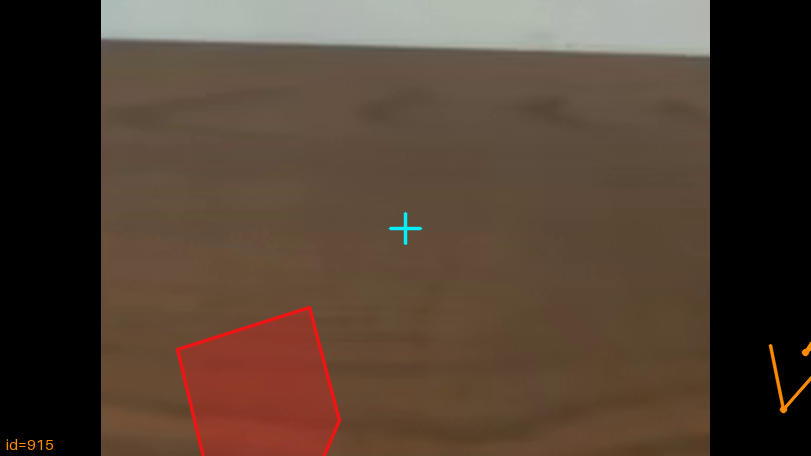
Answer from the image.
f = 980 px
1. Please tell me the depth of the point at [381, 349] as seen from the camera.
37 centimeters
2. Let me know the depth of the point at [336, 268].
41 centimeters
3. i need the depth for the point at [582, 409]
35 centimeters
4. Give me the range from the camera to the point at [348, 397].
35 centimeters
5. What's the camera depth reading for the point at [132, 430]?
33 centimeters
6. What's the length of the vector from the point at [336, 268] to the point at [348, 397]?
8 centimeters
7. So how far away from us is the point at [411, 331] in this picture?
38 centimeters
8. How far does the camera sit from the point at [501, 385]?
36 centimeters
